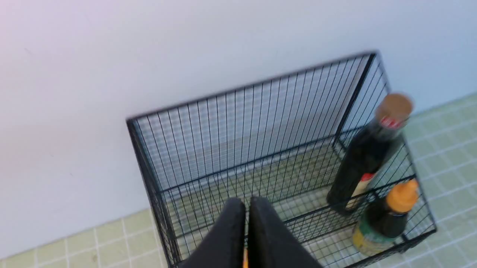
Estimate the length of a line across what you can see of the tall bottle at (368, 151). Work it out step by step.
Physical size ≈ 5.1 cm
Edges: (351, 140), (384, 163)
Apparent size = √((384 − 351)² + (163 − 140)²) = 40 px
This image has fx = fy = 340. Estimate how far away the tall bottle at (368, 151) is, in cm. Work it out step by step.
Depth = focal length × physical size ÷ apparent size = 340 × 5.1 ÷ 40 = 43.3 cm
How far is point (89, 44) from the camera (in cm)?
32.2
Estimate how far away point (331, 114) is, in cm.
60.8
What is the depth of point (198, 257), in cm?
7.8
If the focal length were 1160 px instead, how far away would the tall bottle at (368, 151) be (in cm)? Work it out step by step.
Depth = focal length × physical size ÷ apparent size = 1160 × 5.1 ÷ 40 = 147.9 cm
